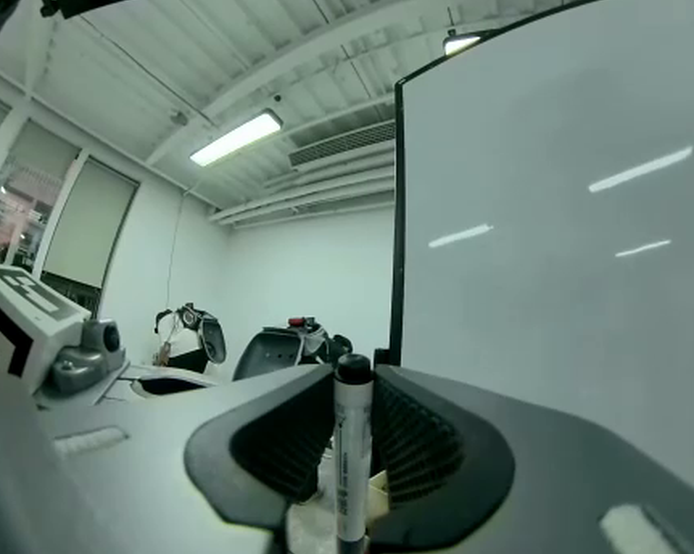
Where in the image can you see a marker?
(351, 471)

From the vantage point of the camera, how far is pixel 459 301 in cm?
28.4

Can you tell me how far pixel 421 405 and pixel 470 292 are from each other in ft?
0.770

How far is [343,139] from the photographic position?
6.041ft

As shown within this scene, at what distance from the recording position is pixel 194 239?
10.530 ft

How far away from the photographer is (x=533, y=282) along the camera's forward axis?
0.744 feet

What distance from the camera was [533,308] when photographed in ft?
0.733

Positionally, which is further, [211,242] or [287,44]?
[211,242]

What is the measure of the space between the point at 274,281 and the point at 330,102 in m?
2.158

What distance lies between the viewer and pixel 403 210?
36.9 cm

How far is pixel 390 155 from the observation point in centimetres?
188.4

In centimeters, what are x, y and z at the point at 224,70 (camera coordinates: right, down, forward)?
(-99.1, -160.3, 140.5)

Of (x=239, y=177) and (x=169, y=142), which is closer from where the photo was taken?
(x=169, y=142)

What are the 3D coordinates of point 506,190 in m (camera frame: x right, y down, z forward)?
(0.202, -0.105, 0.260)

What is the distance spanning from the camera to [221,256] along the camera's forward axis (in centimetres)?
355.6

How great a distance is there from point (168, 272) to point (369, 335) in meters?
2.772

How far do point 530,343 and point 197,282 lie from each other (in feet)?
12.608

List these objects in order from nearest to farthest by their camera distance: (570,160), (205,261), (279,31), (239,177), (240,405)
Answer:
(240,405), (570,160), (279,31), (239,177), (205,261)
